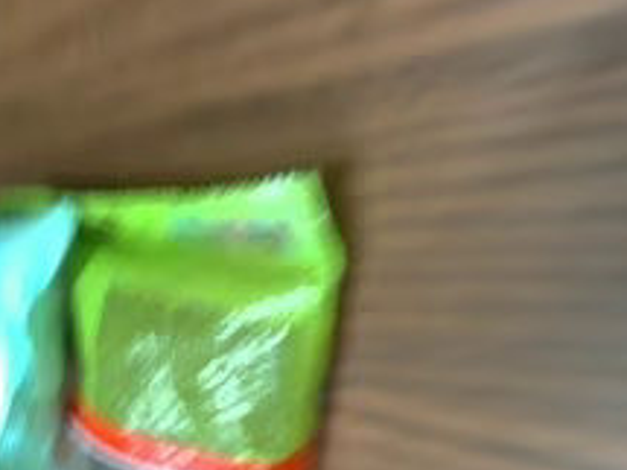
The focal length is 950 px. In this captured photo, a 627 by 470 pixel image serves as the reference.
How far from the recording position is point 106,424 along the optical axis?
0.266 meters

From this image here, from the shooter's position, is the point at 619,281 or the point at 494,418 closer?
the point at 619,281

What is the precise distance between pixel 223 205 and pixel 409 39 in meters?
0.063

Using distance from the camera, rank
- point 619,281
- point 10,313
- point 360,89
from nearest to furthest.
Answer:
point 619,281 → point 360,89 → point 10,313

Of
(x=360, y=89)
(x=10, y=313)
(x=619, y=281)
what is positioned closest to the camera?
(x=619, y=281)

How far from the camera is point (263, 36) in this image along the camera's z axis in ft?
0.821

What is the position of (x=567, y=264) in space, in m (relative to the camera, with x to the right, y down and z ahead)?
(0.059, 0.007, 0.223)

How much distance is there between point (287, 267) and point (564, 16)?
9.1 centimetres

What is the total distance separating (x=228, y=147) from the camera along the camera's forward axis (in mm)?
266

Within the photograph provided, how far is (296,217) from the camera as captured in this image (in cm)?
23.7

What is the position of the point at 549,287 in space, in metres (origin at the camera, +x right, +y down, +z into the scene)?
(0.055, 0.012, 0.227)

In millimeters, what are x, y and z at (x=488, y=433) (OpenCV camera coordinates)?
(44, 51, 247)

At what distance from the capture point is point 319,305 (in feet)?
0.809

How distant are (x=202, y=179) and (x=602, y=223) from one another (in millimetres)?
114

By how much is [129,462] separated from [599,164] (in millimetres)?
148

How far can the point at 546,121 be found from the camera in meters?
0.216

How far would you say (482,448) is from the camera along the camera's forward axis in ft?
0.816

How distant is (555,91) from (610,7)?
22mm

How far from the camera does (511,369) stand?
0.782 feet

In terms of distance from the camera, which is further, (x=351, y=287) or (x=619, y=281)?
(x=351, y=287)

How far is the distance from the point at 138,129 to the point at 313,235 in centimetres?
7.5

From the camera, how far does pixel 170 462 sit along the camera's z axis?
25.8cm
